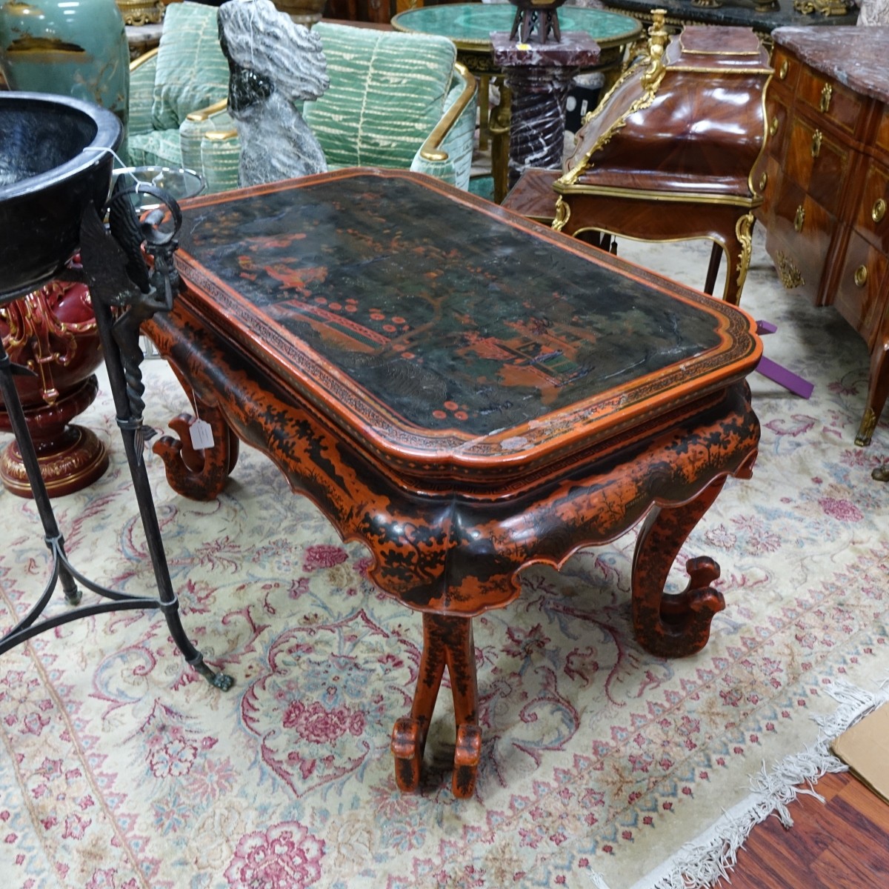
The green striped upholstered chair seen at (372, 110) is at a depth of 3.16 m.
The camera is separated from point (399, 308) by 1.93 m.
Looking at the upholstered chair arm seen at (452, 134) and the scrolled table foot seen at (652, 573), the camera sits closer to the scrolled table foot.
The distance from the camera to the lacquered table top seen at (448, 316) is 1.91 m.
